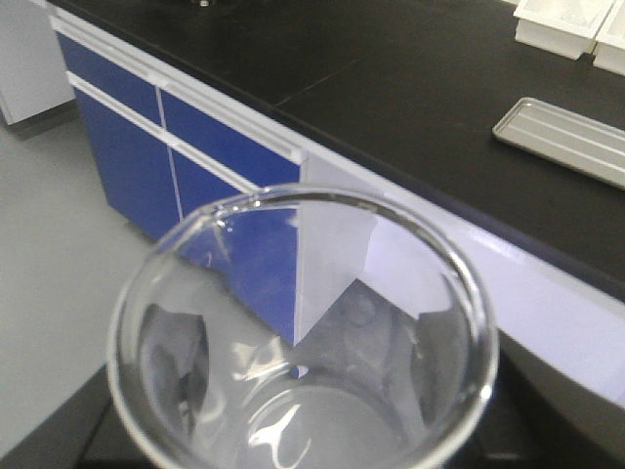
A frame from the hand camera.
please estimate depth for pixel [29, 29] -> 67.5 inches or so.
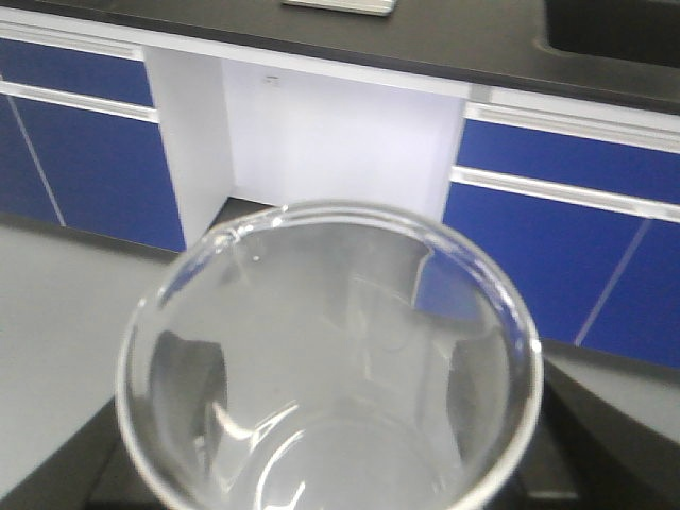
please estimate depth for pixel [357, 159] -> 59.5 inches or so.
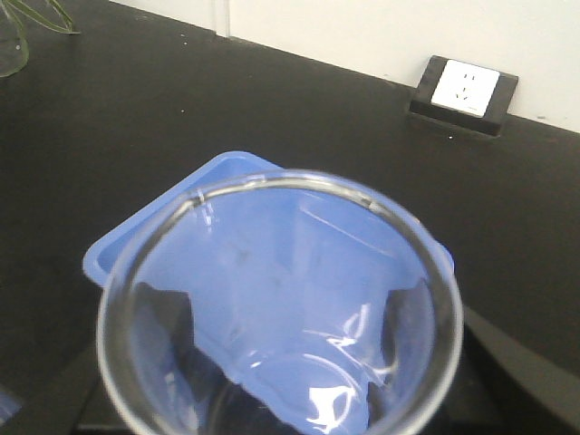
please estimate depth for pixel [62, 62] -> 32.6 inches or so.
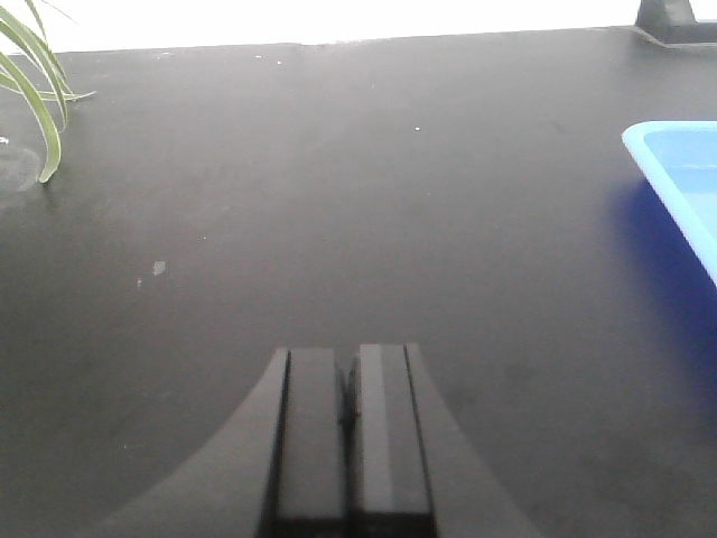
please estimate depth for pixel [185, 414] -> 10.8 inches or so.
